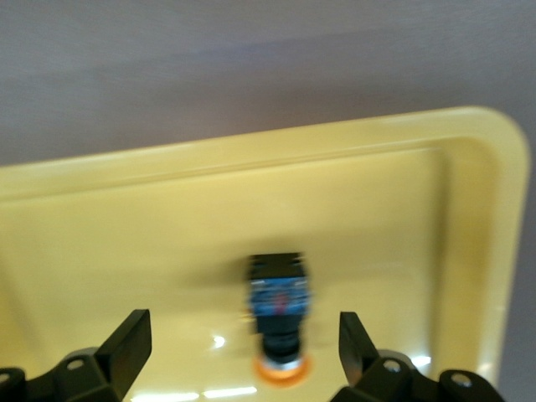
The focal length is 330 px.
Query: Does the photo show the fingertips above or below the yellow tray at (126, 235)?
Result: Below
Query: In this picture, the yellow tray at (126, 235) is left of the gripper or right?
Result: Left
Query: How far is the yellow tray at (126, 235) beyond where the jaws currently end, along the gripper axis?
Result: 3.9 cm
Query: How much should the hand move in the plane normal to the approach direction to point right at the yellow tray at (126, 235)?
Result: Left: 7.7 cm, up: 3.5 cm
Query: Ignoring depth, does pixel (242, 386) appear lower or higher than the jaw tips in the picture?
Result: Lower
